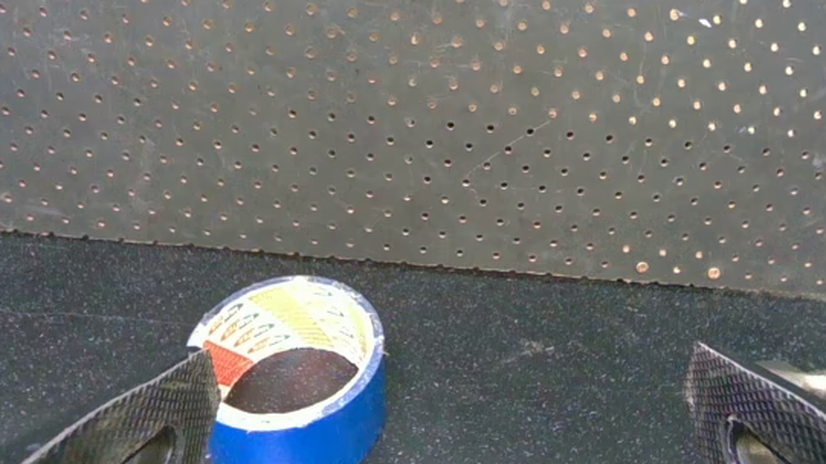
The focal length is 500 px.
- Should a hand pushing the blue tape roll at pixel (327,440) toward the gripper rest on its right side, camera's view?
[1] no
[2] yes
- 1
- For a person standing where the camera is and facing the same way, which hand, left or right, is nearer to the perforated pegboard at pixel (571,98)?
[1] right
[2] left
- 1
